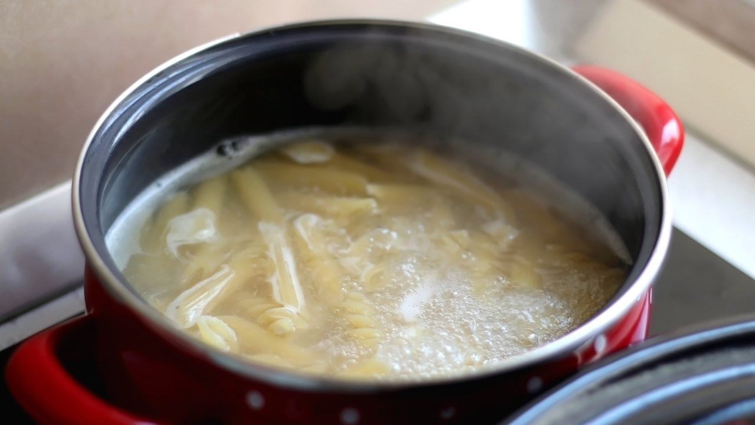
distance camera the red pot handle seen at (642, 110)

45.0 cm

is the surface at (362, 79) behind the surface at (176, 343) depth-wise
Write 1 for yes and 0 for no.

1

Given the surface at (62, 232) and the stainless steel pot rim seen at (375, 386), return the one farther from the camera.

The surface at (62, 232)

For this image, determine the depth of the surface at (698, 134).

59.4 cm

distance from the surface at (62, 232) to the stainless steel pot rim seen at (375, 386)?

22.8 cm

